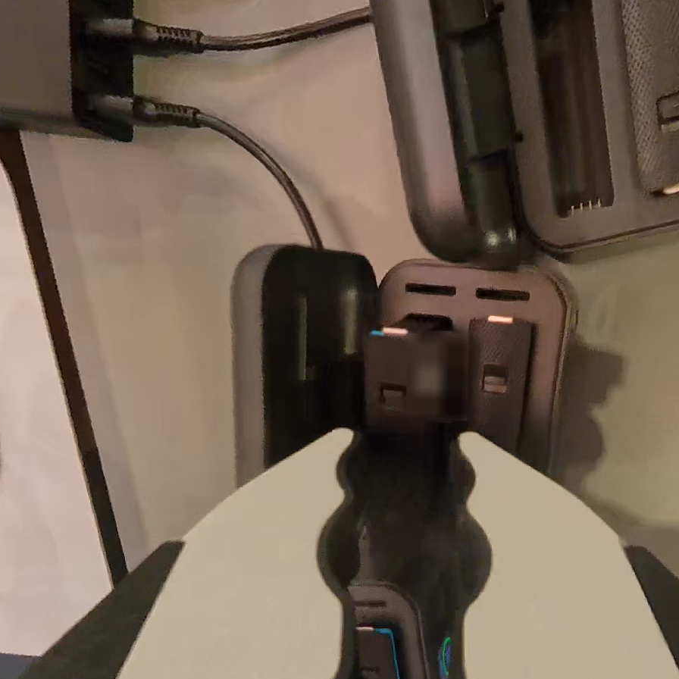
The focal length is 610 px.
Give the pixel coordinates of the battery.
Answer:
(405, 379)

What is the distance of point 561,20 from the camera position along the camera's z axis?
0.147m

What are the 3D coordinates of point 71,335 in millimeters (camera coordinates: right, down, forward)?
(-104, 4, 265)

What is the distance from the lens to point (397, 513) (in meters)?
0.153

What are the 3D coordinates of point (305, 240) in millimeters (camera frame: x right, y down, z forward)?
(-9, -28, 221)

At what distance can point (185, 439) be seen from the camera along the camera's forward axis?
246 mm

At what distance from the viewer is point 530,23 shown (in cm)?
14.2

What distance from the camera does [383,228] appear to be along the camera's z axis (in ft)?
0.686

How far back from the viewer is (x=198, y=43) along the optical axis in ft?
0.707

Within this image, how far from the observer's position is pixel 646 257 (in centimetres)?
17.7

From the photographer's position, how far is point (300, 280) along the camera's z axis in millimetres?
135
